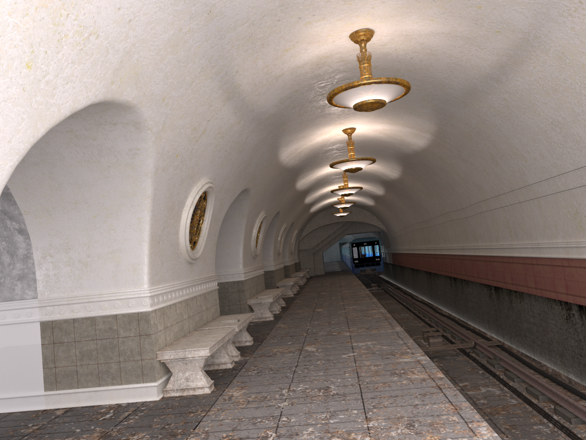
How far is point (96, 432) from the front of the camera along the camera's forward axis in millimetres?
4643

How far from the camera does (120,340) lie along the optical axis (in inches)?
223

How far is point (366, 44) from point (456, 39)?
1104 mm

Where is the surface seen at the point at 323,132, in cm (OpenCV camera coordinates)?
(65, -186, 1072)

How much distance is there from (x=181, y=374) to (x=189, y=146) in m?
2.64

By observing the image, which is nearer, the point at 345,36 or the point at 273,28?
the point at 273,28

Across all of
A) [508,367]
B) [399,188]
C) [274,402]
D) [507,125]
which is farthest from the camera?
[399,188]

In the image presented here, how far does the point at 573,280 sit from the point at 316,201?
15921mm

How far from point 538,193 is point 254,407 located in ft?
19.1

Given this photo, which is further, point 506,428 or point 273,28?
point 506,428

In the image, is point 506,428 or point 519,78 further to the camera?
point 506,428

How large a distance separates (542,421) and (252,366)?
4011 millimetres

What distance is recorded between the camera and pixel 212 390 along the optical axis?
226 inches

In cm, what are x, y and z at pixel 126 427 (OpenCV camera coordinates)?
(-155, 193, 472)

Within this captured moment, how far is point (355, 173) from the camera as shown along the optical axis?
1751cm

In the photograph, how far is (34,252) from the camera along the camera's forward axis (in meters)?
5.77

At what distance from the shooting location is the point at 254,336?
942cm

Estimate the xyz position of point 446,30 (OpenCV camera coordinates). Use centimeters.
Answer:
(180, -222, 596)

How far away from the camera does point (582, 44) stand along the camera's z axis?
5.01 metres

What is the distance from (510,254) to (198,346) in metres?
6.92

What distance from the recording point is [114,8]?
3404mm

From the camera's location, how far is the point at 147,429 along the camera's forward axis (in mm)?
4592

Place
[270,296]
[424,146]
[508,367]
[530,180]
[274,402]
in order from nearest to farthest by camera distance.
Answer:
[274,402] → [530,180] → [508,367] → [424,146] → [270,296]
